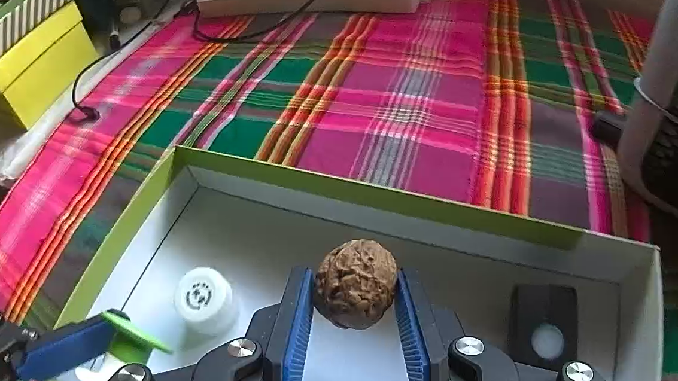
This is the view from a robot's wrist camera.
will need to grip the wrinkled brown walnut at [357, 273], how wide is it
a. 1.1 centimeters b. 2.5 centimeters
b
For the plaid cloth at [473, 97] and the yellow box at [54, 46], which is farther from the camera?
a. the yellow box b. the plaid cloth
a
Can you tell how far the wrinkled brown walnut at [357, 273] is from the camera?
a. 6.5 centimeters b. 10.9 centimeters c. 18.5 centimeters
b
